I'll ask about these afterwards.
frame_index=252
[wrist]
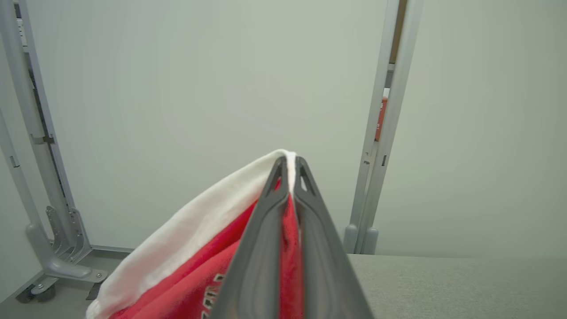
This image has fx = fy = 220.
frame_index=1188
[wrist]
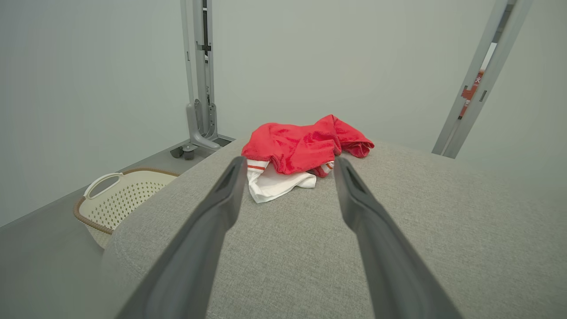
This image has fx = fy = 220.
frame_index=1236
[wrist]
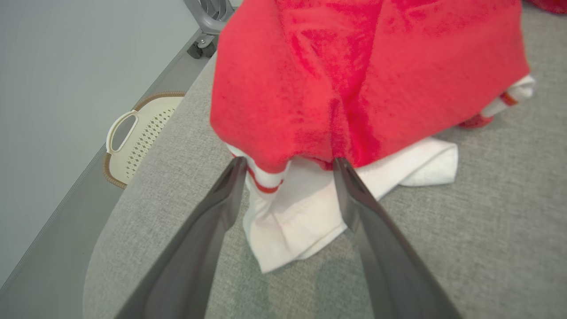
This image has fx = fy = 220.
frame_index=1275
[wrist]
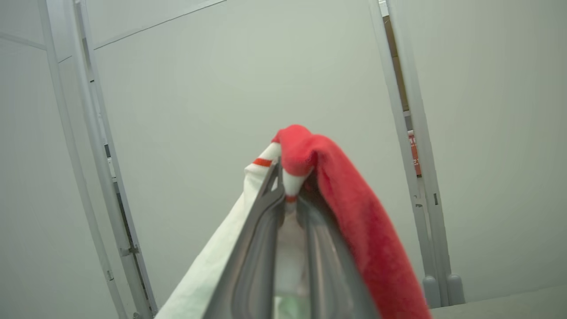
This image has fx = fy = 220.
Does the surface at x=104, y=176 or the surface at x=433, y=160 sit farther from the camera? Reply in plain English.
Comparing the surface at x=433, y=160 and the surface at x=104, y=176, the more distant object is the surface at x=104, y=176.
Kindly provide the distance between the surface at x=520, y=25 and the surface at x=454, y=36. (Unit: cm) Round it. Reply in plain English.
The distance from the surface at x=520, y=25 to the surface at x=454, y=36 is 18 cm.
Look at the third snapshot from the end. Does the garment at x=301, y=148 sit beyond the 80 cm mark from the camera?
no
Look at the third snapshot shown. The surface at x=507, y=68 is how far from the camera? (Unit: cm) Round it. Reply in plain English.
The estimated depth of the surface at x=507, y=68 from the camera is 8 cm.
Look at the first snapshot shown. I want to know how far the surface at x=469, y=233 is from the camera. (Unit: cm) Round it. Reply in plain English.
The estimated depth of the surface at x=469, y=233 from the camera is 72 cm.
